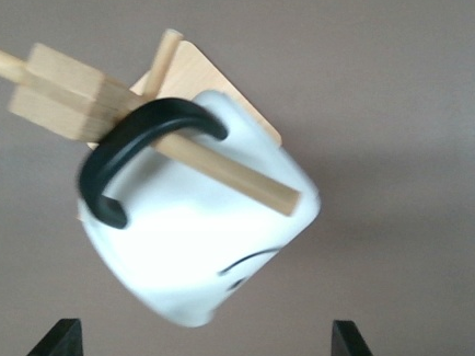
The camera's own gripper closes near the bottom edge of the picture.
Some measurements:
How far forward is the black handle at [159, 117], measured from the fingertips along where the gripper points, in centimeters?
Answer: 0.7
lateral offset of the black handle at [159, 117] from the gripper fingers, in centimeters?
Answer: left: 1.9
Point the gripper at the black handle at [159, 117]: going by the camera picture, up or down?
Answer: up
